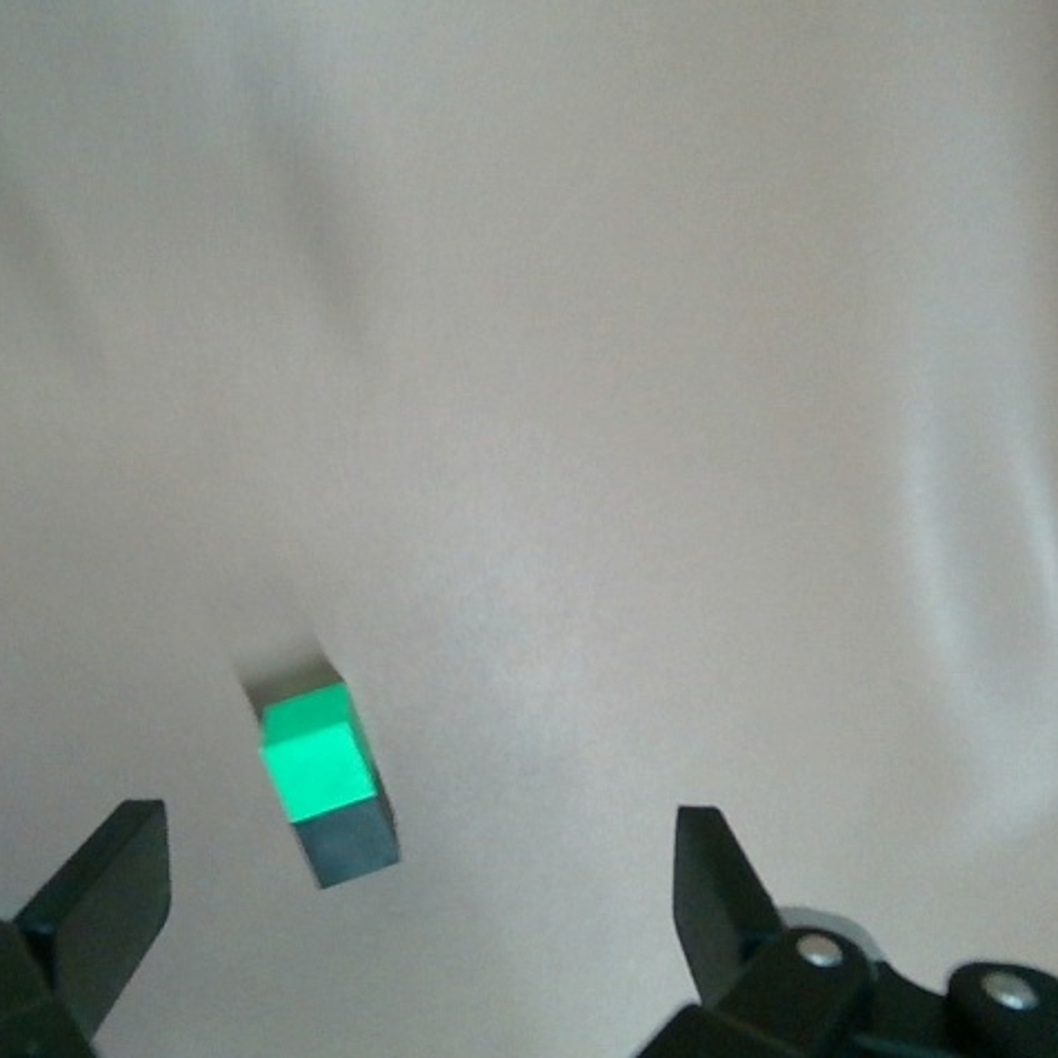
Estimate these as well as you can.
Does the small bright green solid cube measure less than 60 millimeters from side to side? Reply YES or NO.

YES

How far off is the small bright green solid cube from whoever took this picture?

about 323 millimeters

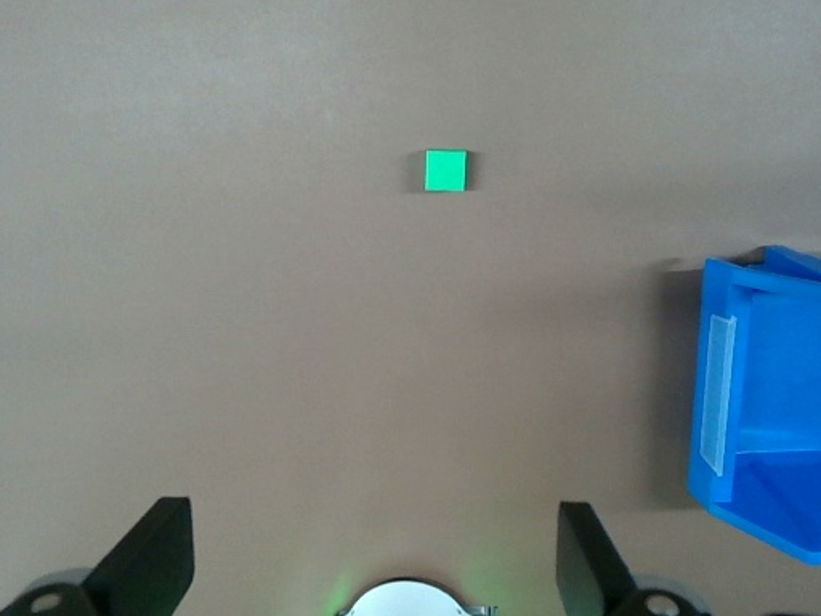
How far off is the small bright green solid cube from whoever took this picture?

about 554 millimeters

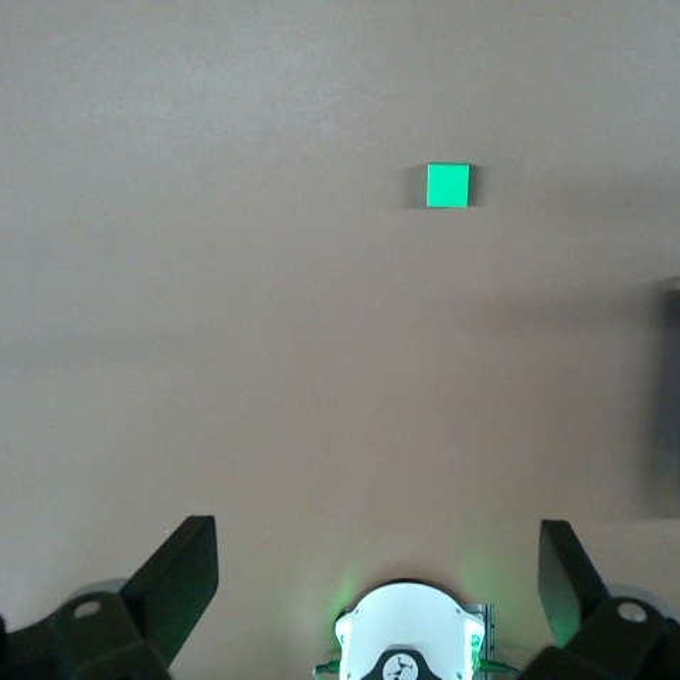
How far off is the small bright green solid cube from whoever took this picture?

about 466 millimeters

